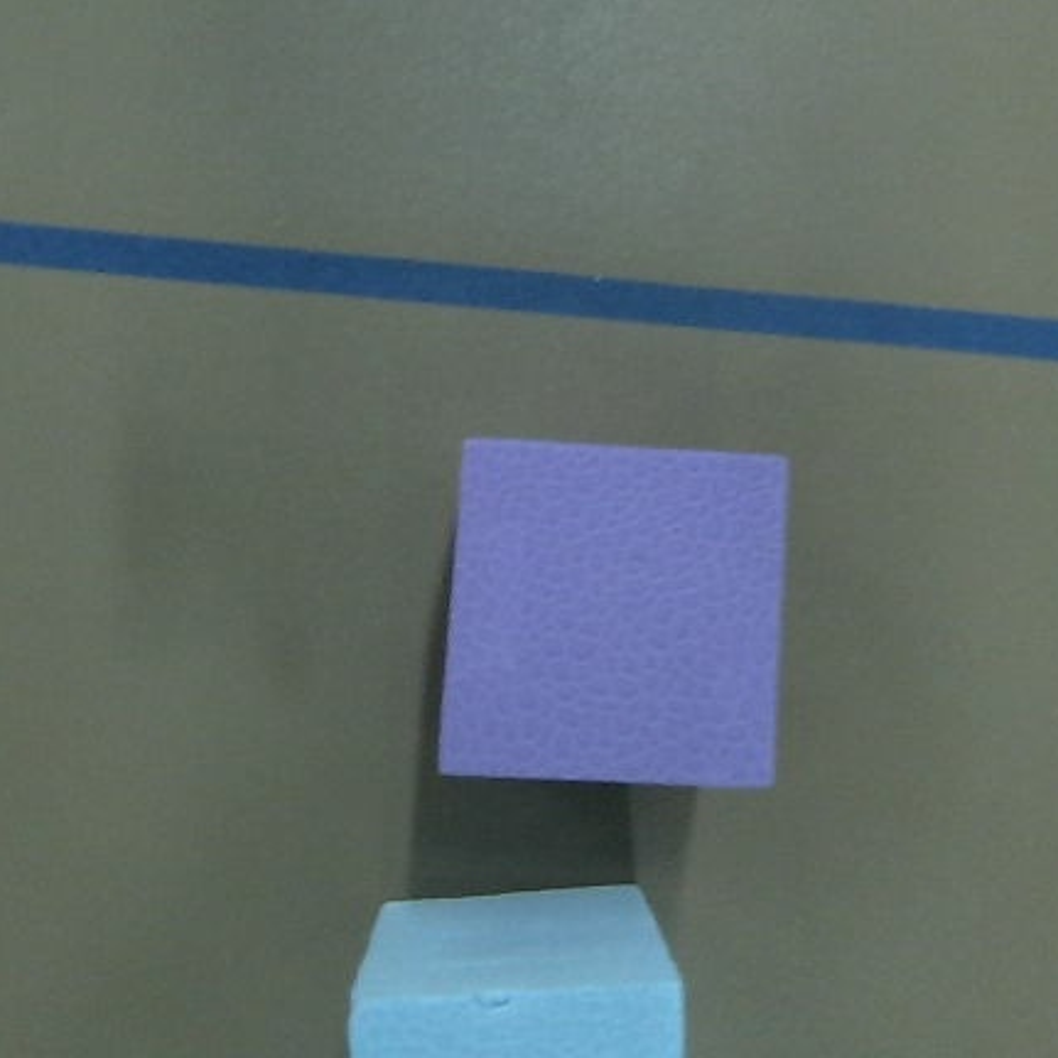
(1) How wide is the purple block where the fingers would close on it?
1: 23 mm 2: 37 mm 3: 100 mm 4: 61 mm
Solution: 4
(2) What distance separates the purple block from the camera?
1: 213 mm 2: 103 mm
Solution: 1
